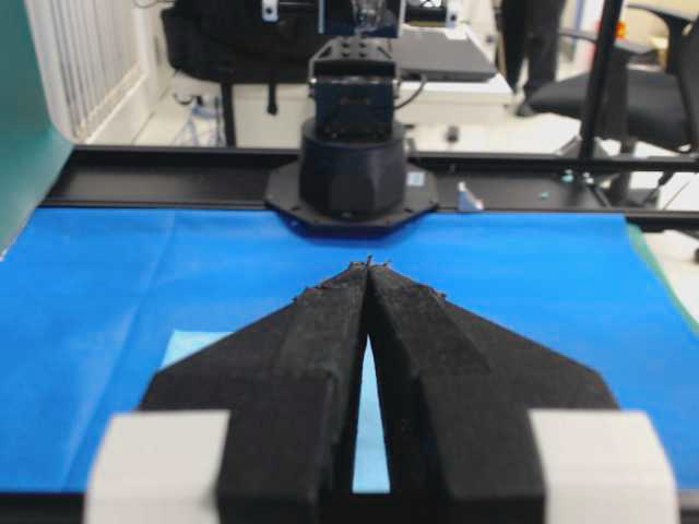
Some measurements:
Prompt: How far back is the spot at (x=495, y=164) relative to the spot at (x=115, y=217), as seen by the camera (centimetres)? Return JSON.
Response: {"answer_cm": 14.6}

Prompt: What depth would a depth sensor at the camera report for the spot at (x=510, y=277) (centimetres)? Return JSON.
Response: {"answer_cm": 72.7}

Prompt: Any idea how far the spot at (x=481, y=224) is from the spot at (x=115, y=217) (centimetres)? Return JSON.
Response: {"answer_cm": 44.2}

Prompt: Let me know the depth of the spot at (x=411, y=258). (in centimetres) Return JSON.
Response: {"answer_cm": 76.2}

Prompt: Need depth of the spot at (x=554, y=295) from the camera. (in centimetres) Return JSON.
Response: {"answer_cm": 69.7}

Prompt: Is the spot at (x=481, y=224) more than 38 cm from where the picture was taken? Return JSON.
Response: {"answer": true}

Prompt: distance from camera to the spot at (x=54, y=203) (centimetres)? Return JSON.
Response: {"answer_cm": 87.2}

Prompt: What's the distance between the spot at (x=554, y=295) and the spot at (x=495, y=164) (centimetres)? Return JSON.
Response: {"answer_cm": 33.7}

